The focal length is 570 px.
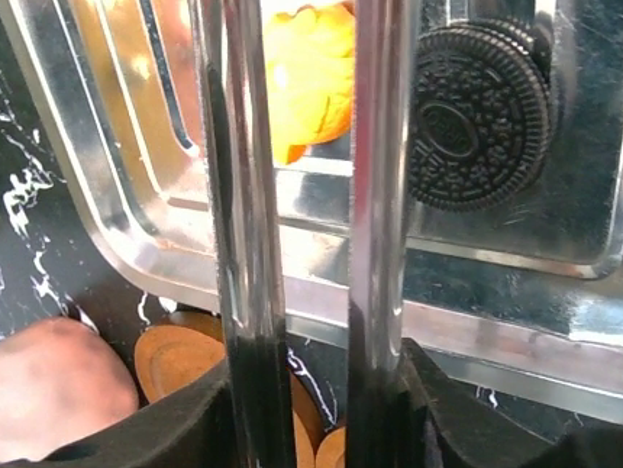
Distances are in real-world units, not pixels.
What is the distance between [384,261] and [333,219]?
0.339 ft

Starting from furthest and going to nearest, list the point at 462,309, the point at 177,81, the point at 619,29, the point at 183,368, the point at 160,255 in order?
the point at 183,368 > the point at 160,255 > the point at 177,81 > the point at 462,309 > the point at 619,29

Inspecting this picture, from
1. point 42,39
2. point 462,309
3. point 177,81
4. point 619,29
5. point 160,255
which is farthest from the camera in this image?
point 160,255

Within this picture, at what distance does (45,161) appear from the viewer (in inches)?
10.89

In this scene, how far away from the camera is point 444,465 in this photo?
0.060m

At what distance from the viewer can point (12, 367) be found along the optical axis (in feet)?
0.980

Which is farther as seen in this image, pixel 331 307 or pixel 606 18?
pixel 331 307

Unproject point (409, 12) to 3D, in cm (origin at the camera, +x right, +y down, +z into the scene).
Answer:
(1.5, -3.2, 8.6)

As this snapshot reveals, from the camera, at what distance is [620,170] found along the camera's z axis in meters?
0.136

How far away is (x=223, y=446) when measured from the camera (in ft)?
0.291

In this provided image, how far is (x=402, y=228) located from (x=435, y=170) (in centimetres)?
6.1

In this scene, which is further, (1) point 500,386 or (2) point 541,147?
(1) point 500,386

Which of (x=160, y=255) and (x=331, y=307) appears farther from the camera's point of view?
(x=160, y=255)

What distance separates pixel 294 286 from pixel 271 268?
4.99 inches

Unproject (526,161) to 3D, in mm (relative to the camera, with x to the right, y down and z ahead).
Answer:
(52, -17, 135)

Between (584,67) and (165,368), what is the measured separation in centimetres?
23.1

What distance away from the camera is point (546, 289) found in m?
0.161

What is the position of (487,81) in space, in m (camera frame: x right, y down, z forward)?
(0.041, -0.035, 0.131)

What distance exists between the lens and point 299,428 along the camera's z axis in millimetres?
247

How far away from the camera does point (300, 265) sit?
213 millimetres

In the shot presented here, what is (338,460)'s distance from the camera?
0.242 meters

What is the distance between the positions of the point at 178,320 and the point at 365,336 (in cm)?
18.7

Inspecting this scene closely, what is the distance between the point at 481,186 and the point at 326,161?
0.057 m
